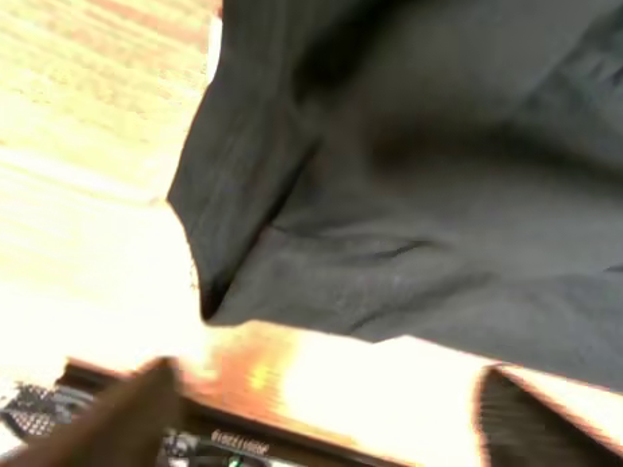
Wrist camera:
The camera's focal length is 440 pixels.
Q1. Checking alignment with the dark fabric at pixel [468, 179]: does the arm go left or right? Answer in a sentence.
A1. The side of the gripper that the dark fabric at pixel [468, 179] is on is the right.

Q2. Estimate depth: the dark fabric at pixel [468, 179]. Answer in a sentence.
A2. Looking through the camera, the dark fabric at pixel [468, 179] is about 19.6 cm away.

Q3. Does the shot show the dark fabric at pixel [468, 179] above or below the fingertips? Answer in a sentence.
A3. The dark fabric at pixel [468, 179] appears above the fingertips in the shot.

